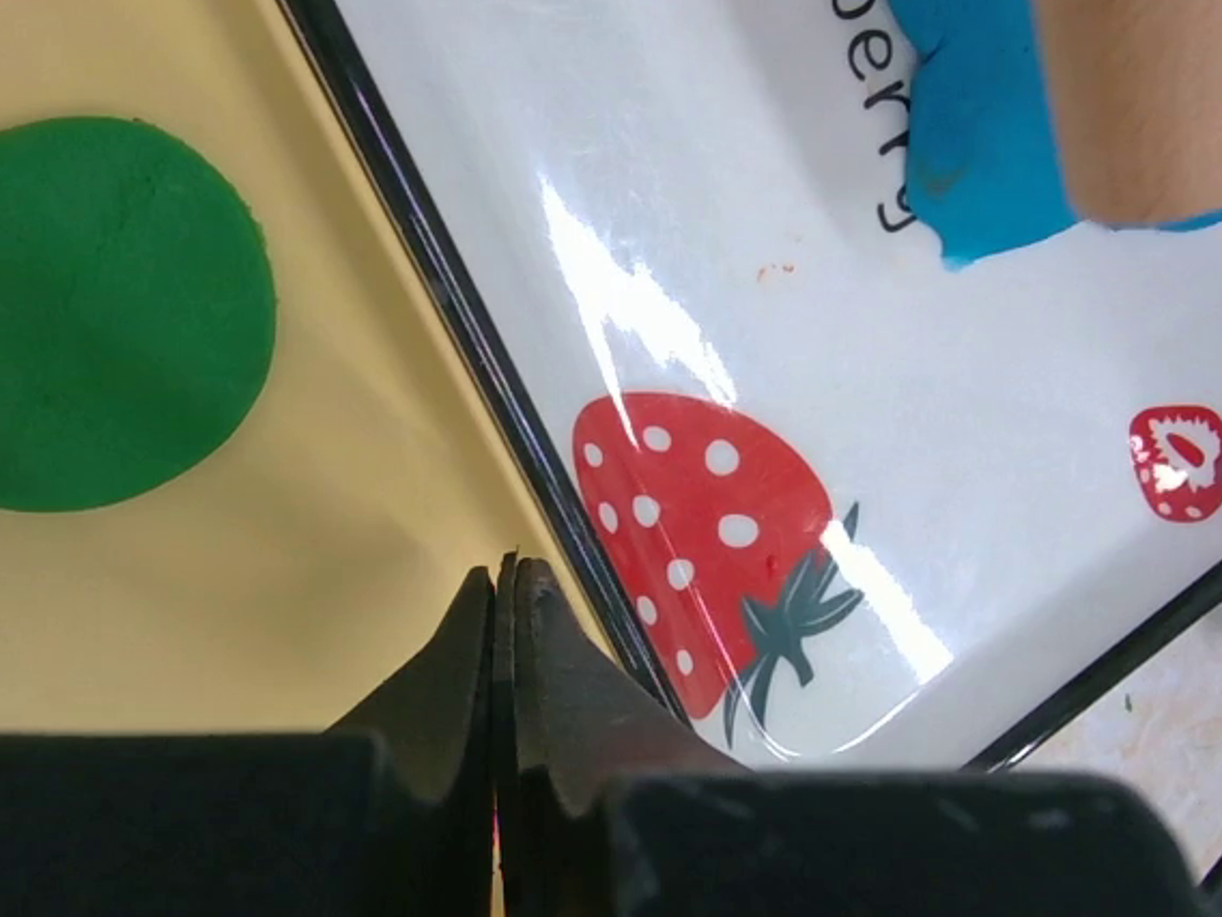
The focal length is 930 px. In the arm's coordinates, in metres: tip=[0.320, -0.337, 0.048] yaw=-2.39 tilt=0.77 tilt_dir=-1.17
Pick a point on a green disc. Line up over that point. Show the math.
Green disc: pixel (44, 289)
Spot straight below the gripper: (465, 544)
Error right in the image ≈ -0.068 m
Error up in the image ≈ 0.046 m
Image right, in the arm's axes = (cos(yaw), sin(yaw)) = (cos(-2.39), sin(-2.39)) = (-0.731, -0.683)
Image up, in the arm's axes = (-sin(yaw), cos(yaw)) = (0.683, -0.731)
Move = error right × image right + error up × image up = -0.068 × (-0.731, -0.683) + 0.046 × (0.683, -0.731) = (0.081, 0.013) m
Goal = tip + move = (0.320, -0.337) + (0.081, 0.013) = (0.401, -0.324) m
Distance to move = √(0.081² + 0.013²) = 0.082 m
Lined up before the move (within 0.02 m)? 0.082 ≥ 0.02, so no
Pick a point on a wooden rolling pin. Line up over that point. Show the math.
Wooden rolling pin: pixel (1158, 16)
Spot straight below the gripper: (465, 544)
Error right in the image ≈ 0.086 m
Error up in the image ≈ 0.086 m
Image right, in the arm's axes = (cos(yaw), sin(yaw)) = (cos(-2.39), sin(-2.39)) = (-0.731, -0.683)
Image up, in the arm's axes = (-sin(yaw), cos(yaw)) = (0.683, -0.731)
Move = error right × image right + error up × image up = 0.086 × (-0.731, -0.683) + 0.086 × (0.683, -0.731) = (-0.004, -0.122) m
Goal = tip + move = (0.320, -0.337) + (-0.004, -0.122) = (0.316, -0.459) m
Distance to move = √((-0.004)² + (-0.122)²) = 0.122 m
Lined up before the move (within 0.02 m)? 0.122 ≥ 0.02, so no
